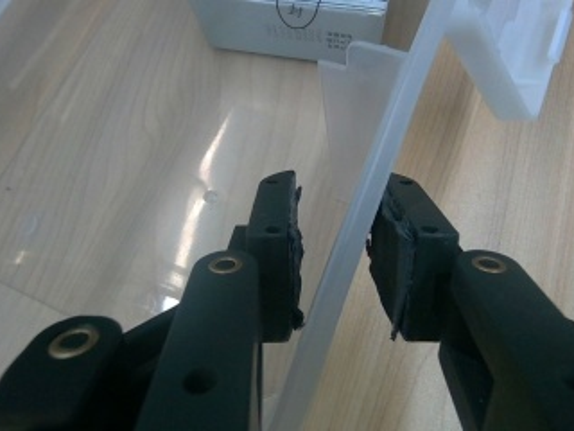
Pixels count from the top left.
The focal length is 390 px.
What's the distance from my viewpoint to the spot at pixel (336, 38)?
17.5 cm.

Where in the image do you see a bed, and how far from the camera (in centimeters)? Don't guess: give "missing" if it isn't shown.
missing

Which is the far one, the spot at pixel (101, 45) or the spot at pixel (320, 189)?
The spot at pixel (101, 45).

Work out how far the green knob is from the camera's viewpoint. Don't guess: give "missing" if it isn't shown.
missing

